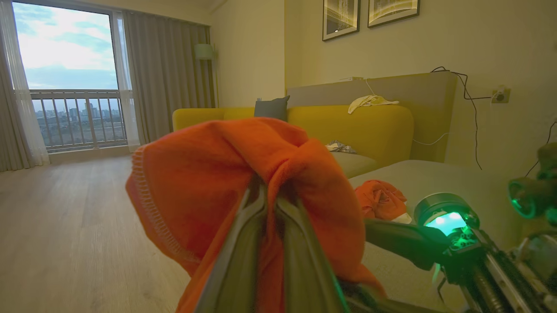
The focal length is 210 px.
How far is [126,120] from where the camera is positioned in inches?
124.46

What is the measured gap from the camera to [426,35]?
5.265 ft

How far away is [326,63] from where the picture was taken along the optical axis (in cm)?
235.8

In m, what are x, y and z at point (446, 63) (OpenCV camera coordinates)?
(1.248, -0.640, 1.525)

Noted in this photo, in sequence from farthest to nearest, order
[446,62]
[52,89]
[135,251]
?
[52,89] > [446,62] > [135,251]

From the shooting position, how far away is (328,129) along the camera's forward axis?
1647 mm

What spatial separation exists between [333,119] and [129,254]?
1483 millimetres

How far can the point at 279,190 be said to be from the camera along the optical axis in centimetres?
9.3

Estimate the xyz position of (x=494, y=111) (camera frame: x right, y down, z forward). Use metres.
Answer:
(1.426, -0.256, 1.336)

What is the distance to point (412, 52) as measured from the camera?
5.581ft

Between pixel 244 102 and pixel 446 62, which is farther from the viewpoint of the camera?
pixel 244 102

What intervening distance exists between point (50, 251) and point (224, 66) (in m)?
3.19

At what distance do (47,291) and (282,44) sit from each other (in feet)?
8.61

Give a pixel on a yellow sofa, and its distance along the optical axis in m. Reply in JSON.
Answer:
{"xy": [347, 121], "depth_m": 1.526}

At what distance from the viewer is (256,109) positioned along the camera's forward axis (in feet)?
7.28

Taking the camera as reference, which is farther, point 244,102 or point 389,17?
point 244,102

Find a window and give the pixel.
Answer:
[65,78]

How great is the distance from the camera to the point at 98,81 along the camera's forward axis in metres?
2.91

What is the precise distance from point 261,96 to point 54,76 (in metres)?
2.66
